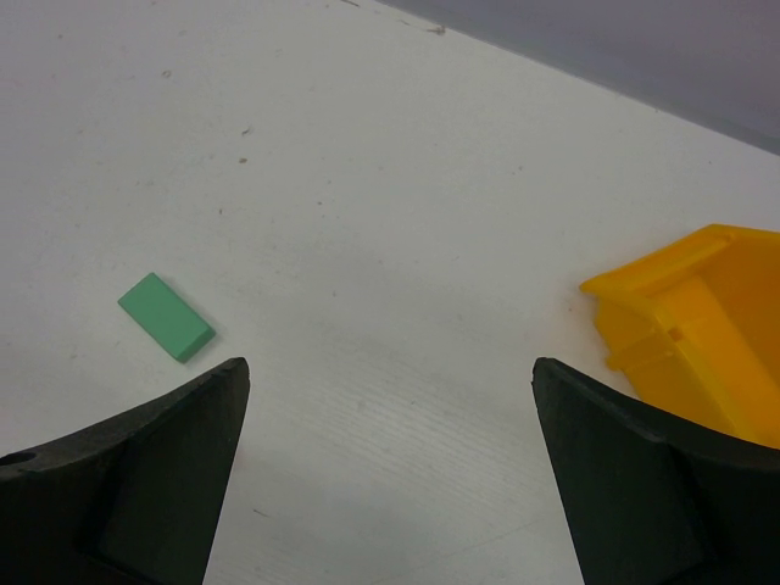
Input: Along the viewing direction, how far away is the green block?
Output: 30.6 cm
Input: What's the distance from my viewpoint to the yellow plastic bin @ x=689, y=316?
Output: 35.2 cm
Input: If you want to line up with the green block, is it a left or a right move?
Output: Left
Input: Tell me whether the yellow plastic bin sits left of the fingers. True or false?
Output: False
